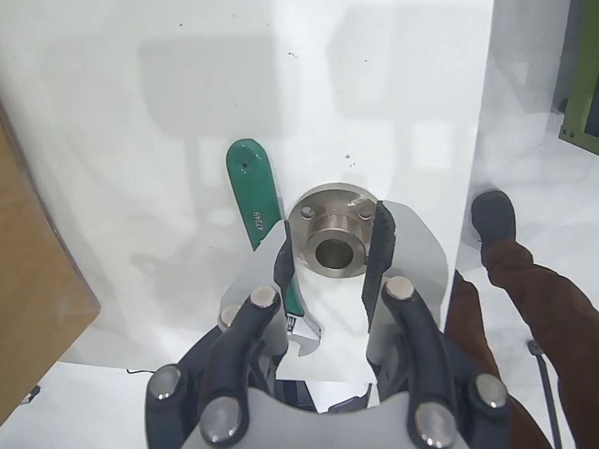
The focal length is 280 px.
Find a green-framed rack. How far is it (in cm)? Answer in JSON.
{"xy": [593, 74], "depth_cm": 48.9}
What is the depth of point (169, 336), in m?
0.23
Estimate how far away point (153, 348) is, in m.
0.24
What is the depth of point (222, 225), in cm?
16.7
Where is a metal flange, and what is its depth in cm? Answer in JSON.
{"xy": [333, 240], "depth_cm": 13.7}
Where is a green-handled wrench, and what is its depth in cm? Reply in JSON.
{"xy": [257, 204], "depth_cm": 14.7}
